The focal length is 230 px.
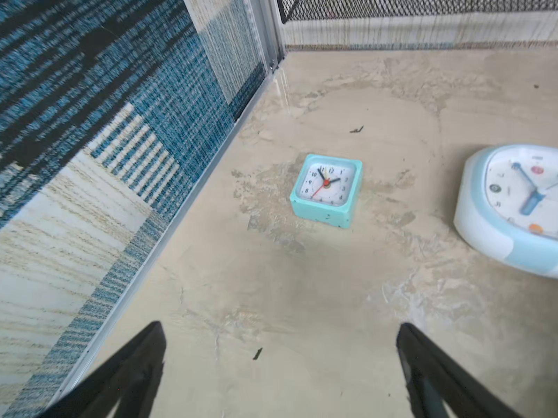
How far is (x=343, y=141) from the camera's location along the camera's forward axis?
0.289 m

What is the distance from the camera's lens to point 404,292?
191mm

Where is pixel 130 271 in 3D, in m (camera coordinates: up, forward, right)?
(-0.076, 0.315, -0.194)

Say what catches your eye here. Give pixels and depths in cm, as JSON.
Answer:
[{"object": "small teal square clock", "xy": [326, 190], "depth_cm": 22.4}]

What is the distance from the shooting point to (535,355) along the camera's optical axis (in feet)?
0.505

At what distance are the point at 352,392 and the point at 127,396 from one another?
15.0 cm

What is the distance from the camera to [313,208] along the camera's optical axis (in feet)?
0.727

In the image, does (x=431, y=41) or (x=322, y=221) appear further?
(x=431, y=41)

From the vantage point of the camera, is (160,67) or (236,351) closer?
(236,351)

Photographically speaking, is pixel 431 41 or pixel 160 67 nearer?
pixel 160 67

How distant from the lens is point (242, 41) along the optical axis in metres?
0.407

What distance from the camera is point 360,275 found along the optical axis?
8.10 inches

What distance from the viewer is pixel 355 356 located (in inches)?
7.02

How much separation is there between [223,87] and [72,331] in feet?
1.205

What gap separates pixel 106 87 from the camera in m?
0.245

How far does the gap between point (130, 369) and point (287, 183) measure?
0.722 feet

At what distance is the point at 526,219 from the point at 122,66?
0.390m

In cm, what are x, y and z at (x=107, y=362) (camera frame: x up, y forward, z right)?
(-4.5, 7.6, -5.4)
